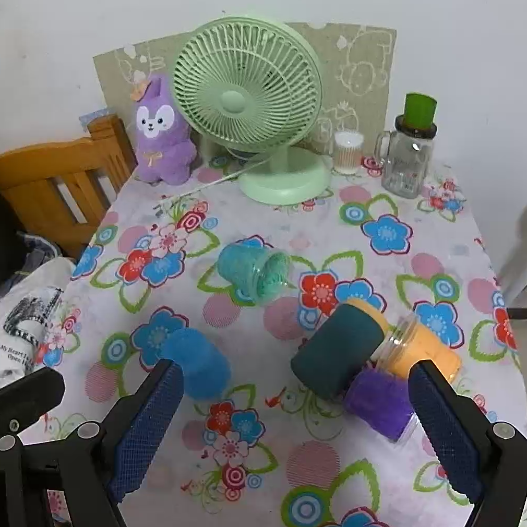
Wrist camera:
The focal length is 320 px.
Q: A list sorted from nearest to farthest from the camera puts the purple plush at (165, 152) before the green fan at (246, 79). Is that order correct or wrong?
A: wrong
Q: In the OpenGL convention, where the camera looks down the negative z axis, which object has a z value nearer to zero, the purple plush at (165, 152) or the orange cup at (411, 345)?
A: the orange cup
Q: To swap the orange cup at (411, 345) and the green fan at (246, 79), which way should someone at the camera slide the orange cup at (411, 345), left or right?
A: left
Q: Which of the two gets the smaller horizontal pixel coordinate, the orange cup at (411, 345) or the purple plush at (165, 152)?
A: the purple plush
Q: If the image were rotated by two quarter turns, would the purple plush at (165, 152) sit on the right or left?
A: right
